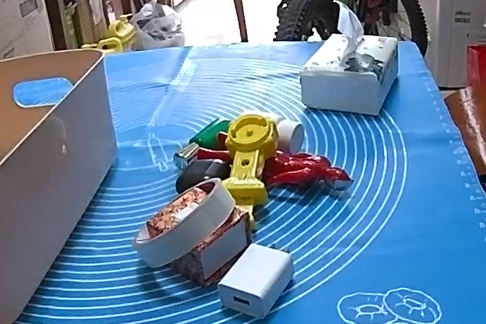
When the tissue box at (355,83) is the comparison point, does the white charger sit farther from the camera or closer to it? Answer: Closer.
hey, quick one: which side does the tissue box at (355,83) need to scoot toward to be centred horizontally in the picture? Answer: Left.
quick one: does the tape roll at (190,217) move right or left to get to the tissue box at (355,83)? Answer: Right.
